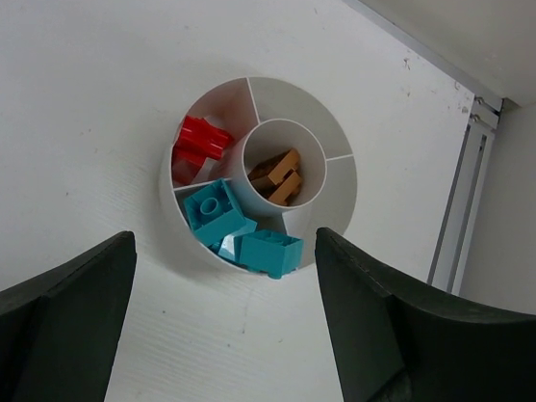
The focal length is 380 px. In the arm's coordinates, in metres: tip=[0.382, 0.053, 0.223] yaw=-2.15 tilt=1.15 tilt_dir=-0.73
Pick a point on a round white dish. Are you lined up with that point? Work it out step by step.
Round white dish: at (177, 215)
Going straight down, the gripper lands at: (161, 266)
Error right in the picture ≈ -0.001 m
Error up in the picture ≈ 0.029 m
Picture right, in the arm's axes = (cos(yaw), sin(yaw)) = (cos(-2.15), sin(-2.15)) = (-0.547, -0.837)
Picture up, in the arm's axes = (-sin(yaw), cos(yaw)) = (0.837, -0.547)
Move = error right × picture right + error up × picture up = -0.001 × (-0.547, -0.837) + 0.029 × (0.837, -0.547) = (0.025, -0.015) m
Target = tip + move = (0.382, 0.053) + (0.025, -0.015) = (0.407, 0.038) m
Distance to move = √(0.025² + (-0.015)²) = 0.029 m
Lined up (within 0.02 m)? 0.029 ≥ 0.02, so no
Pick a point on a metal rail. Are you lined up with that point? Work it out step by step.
Metal rail: at (458, 215)
Going straight down, the gripper lands at: (161, 266)
Error right in the picture ≈ 0.366 m
Error up in the picture ≈ 0.064 m
Picture right, in the arm's axes = (cos(yaw), sin(yaw)) = (cos(-2.15), sin(-2.15)) = (-0.547, -0.837)
Picture up, in the arm's axes = (-sin(yaw), cos(yaw)) = (0.837, -0.547)
Move = error right × picture right + error up × picture up = 0.366 × (-0.547, -0.837) + 0.064 × (0.837, -0.547) = (-0.147, -0.341) m
Target = tip + move = (0.382, 0.053) + (-0.147, -0.341) = (0.235, -0.288) m
Distance to move = √((-0.147)² + (-0.341)²) = 0.371 m
Lined up (within 0.02 m)? 0.371 ≥ 0.02, so no
